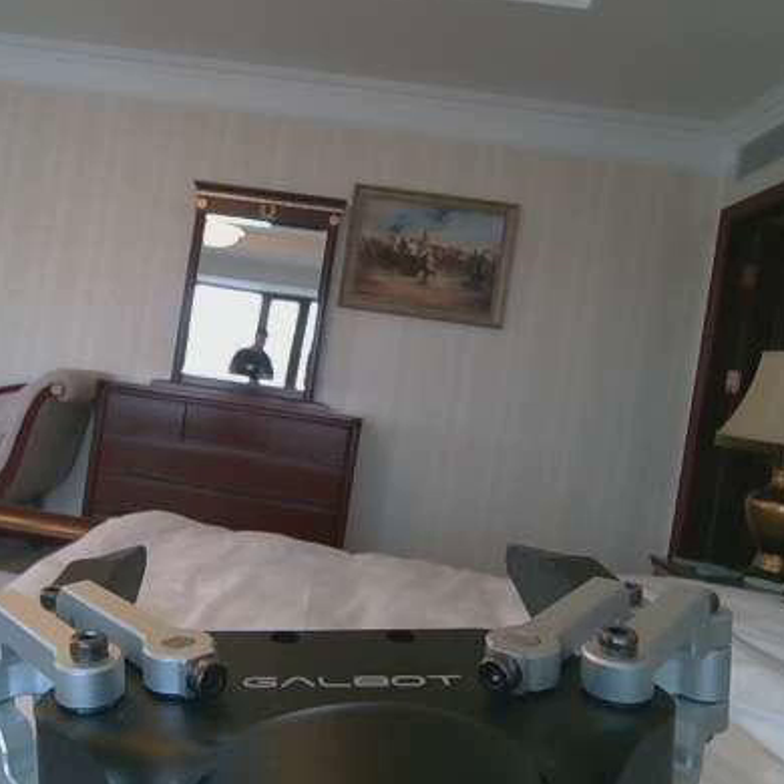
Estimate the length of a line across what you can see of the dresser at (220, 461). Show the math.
Physical size ~ 109.3 cm
Edge pixels: (93, 446), (353, 477)
Size in pixels = sqrt((353 - 93)**2 + (477 - 446)**2) = 262 px
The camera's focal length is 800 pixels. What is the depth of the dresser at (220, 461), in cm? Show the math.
Depth = focal length * physical size / size in pixels = 800 * 109.3 / 262 = 333.7 cm
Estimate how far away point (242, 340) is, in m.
3.720
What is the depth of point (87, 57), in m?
3.762
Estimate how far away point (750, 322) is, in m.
3.428
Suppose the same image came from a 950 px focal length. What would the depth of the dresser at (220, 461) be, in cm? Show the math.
Depth = focal length * physical size / size in pixels = 950 * 109.3 / 262 = 396.3 cm
